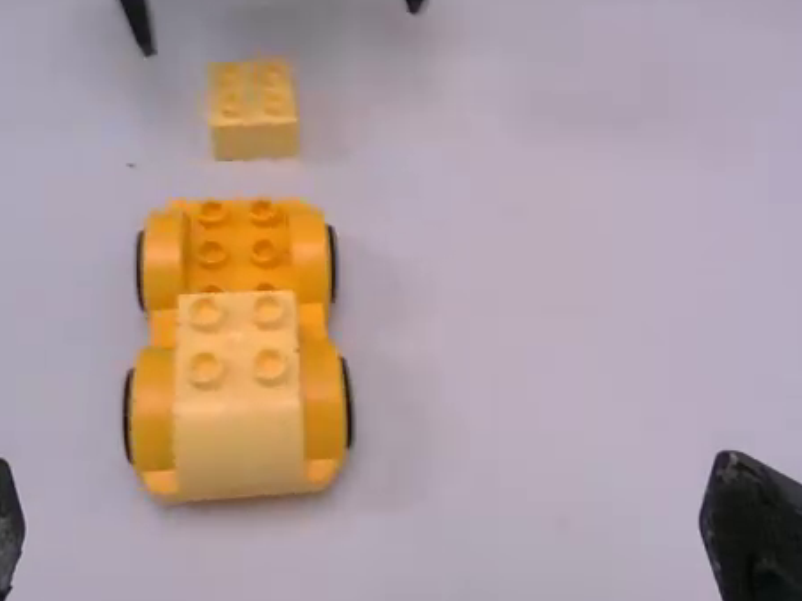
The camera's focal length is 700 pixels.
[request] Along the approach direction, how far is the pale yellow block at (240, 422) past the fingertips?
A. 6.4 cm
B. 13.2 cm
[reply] A. 6.4 cm
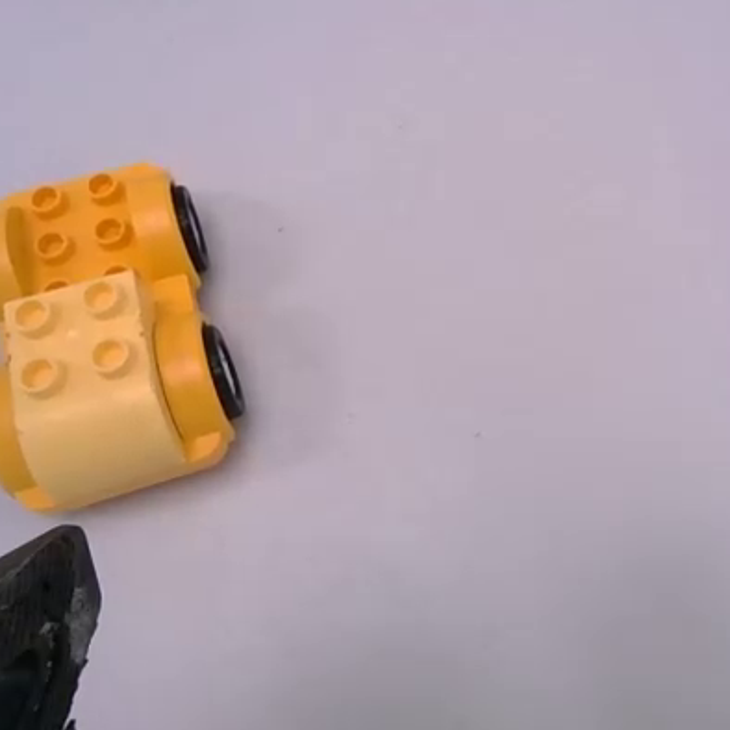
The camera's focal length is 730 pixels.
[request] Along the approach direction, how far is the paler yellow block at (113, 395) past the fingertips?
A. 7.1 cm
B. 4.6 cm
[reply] A. 7.1 cm
